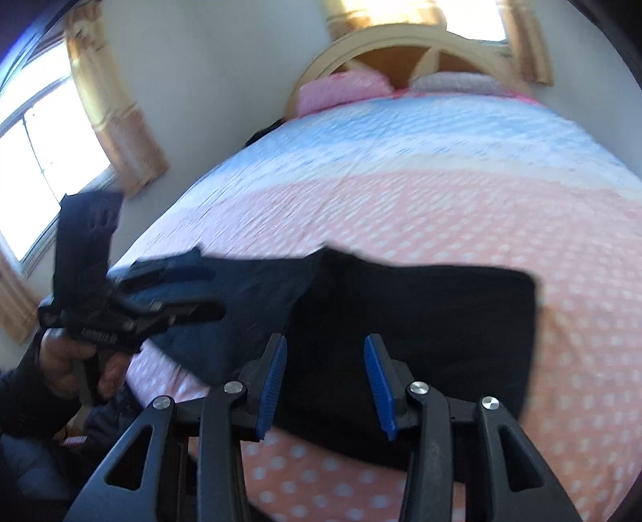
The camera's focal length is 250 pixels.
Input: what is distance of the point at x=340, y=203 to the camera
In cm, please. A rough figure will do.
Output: 35 cm
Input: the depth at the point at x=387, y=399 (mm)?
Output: 73 mm
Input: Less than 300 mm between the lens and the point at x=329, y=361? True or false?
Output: true
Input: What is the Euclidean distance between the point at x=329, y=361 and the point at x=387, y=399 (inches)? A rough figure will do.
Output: 4 in
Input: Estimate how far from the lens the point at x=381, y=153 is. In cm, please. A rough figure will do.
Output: 45 cm
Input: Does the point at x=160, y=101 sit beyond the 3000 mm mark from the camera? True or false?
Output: false
